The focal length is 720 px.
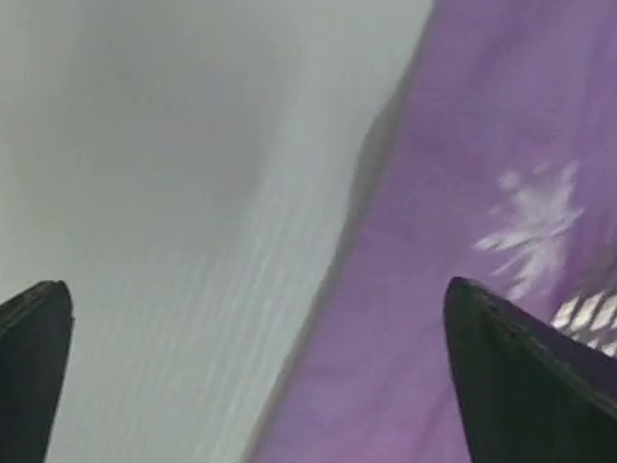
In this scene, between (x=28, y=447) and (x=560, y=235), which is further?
(x=560, y=235)

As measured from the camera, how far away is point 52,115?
20.6 cm

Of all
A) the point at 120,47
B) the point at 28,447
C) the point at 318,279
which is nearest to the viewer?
the point at 28,447

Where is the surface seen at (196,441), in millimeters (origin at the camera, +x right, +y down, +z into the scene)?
(-36, 67, 229)

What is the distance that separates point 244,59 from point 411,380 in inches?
4.47

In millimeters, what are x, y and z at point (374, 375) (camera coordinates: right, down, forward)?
(20, 45, 233)

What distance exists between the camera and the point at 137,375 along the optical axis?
22.2cm

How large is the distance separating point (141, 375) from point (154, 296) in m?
0.03

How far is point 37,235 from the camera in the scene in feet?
0.69

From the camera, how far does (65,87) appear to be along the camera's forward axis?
0.21 meters

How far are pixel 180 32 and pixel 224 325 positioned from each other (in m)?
0.09

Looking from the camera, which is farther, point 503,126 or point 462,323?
point 503,126

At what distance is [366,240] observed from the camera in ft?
0.74

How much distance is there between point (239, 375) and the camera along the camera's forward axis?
22.8 cm

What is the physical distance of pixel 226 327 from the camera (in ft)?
0.74

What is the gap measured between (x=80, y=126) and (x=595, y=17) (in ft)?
0.53

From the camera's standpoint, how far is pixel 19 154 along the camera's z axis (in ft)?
0.68

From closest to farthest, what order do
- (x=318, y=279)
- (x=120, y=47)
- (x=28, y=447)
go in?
(x=28, y=447) → (x=120, y=47) → (x=318, y=279)

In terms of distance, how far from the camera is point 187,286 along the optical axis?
221 millimetres

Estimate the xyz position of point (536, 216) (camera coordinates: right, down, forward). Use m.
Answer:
(0.072, -0.005, 0.234)

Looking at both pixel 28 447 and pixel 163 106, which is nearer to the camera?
pixel 28 447

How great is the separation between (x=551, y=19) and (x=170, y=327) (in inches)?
5.96
